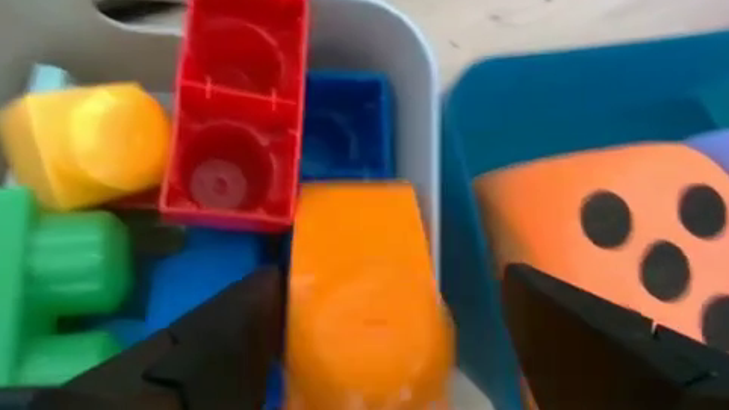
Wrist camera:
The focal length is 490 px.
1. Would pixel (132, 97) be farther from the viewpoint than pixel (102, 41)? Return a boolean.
false
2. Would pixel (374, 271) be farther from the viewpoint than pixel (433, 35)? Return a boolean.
false
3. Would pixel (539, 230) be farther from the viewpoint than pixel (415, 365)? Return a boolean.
true
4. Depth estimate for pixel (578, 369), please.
79 mm
